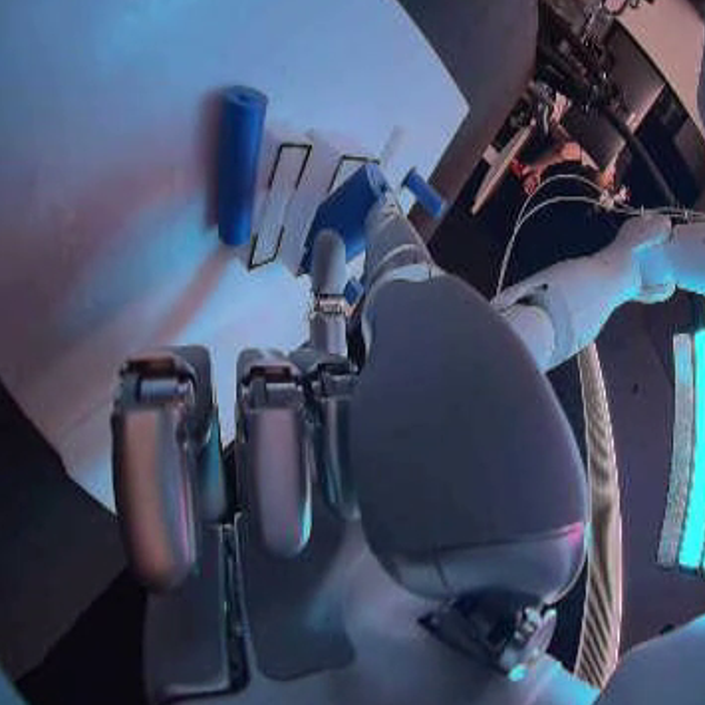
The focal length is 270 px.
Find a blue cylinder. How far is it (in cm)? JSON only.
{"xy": [243, 110], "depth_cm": 6.9}
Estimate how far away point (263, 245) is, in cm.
12.6
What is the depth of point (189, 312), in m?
0.121
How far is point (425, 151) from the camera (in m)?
0.251
